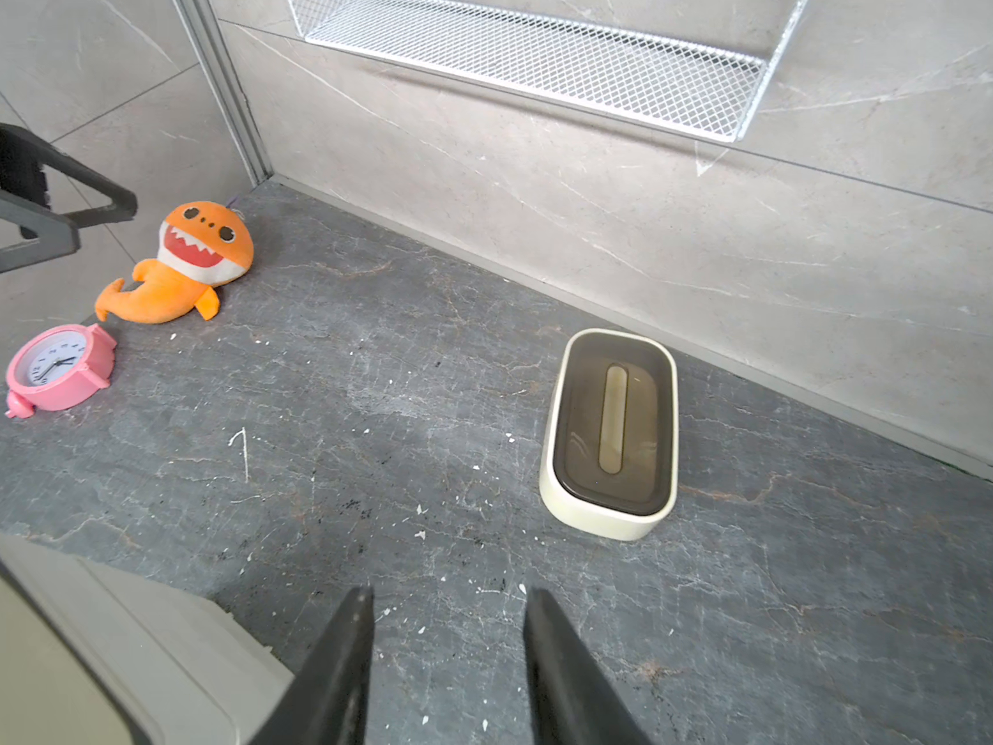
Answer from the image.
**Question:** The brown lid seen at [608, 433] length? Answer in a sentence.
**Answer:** The overall length of the brown lid seen at [608, 433] works out to 18.1 centimetres.

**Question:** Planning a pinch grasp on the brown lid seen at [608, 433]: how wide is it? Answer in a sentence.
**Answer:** From the image, the width of the brown lid seen at [608, 433] is estimated at 11.1 centimetres.

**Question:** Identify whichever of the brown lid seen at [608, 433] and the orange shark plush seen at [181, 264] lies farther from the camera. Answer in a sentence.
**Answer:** Between the brown lid seen at [608, 433] and the orange shark plush seen at [181, 264], the greater distance from the camera belongs to the orange shark plush.

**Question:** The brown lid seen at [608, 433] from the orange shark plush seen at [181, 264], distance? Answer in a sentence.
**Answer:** The direct distance between the brown lid seen at [608, 433] and the orange shark plush seen at [181, 264] works out to 58.7 centimetres.

